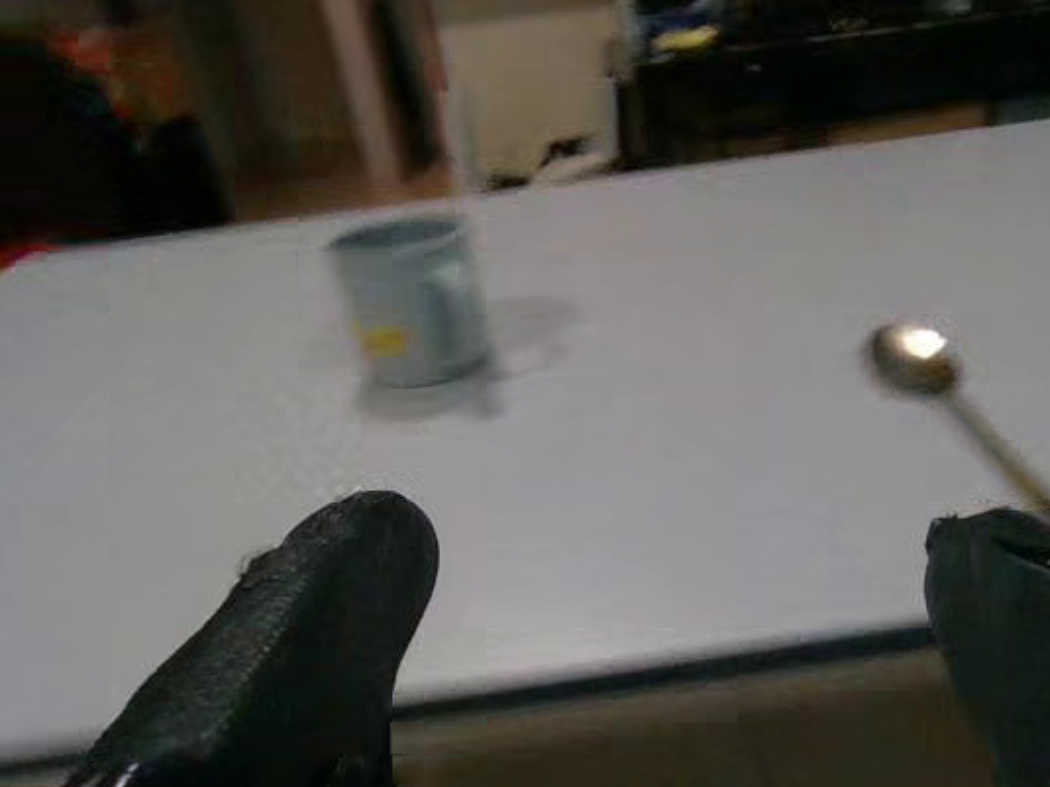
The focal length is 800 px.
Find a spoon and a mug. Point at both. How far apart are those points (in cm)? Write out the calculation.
Spoon: pixel (911, 358), depth: about 37.6 cm
Mug: pixel (405, 269), depth: about 40.4 cm
Difference in the image plane: about 25.1 cm
Depth difference = 40.4 - 37.6 = 2.8 cm
Straight-line distance = sqrt(difference in the image plane^2 + depth difference^2) = sqrt(25.1^2 + 2.8^2) = 25.3 cm
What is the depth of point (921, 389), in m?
0.376
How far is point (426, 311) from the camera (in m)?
0.419
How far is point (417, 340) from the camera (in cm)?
42.7
